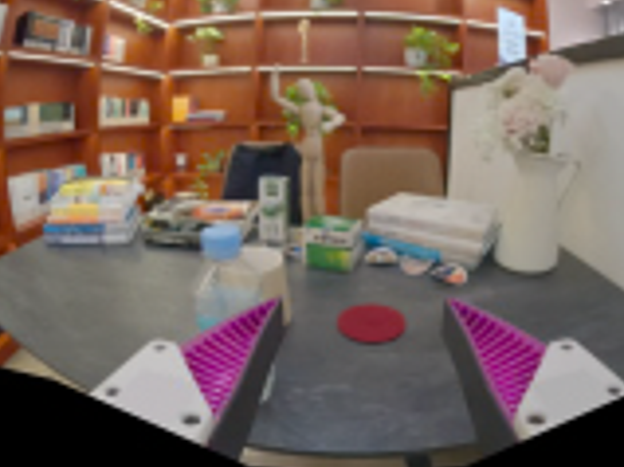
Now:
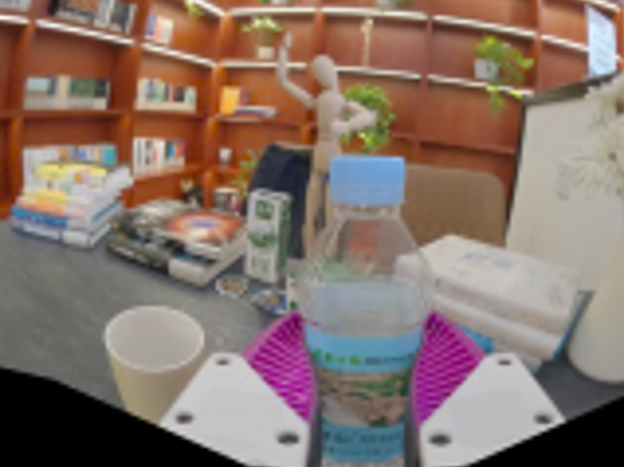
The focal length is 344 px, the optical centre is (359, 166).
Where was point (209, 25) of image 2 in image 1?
[156, 38]
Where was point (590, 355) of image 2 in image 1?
[508, 255]
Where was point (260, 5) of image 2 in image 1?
[203, 16]
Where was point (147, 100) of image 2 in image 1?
[107, 117]
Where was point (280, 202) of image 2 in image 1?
[282, 182]
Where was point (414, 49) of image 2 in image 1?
[347, 44]
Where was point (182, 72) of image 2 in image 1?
[135, 86]
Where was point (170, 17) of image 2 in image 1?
[122, 35]
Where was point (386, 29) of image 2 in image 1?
[321, 27]
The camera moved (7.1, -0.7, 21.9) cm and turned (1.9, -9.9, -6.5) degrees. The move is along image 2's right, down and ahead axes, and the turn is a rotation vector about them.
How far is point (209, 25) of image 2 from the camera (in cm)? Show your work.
Same point in image 1: (156, 38)
Lens distortion: too large to triangulate
Depth ≈ 257.1 cm
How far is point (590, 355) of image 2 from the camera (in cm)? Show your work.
Same point in image 1: (508, 255)
Lens distortion: too large to triangulate
Depth ≈ 27.0 cm
